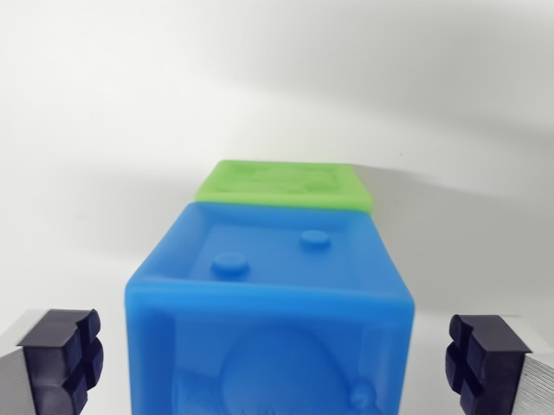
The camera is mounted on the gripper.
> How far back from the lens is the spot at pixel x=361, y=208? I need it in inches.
About 5.2 inches
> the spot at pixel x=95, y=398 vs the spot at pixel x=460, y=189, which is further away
The spot at pixel x=95, y=398
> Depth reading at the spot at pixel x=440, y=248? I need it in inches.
About 7.5 inches
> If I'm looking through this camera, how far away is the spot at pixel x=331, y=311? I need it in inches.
About 3.2 inches
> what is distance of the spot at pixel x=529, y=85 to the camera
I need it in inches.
About 6.7 inches
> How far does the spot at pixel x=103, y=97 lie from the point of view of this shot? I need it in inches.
About 6.8 inches
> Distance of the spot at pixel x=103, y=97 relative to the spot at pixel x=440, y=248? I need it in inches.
About 6.0 inches
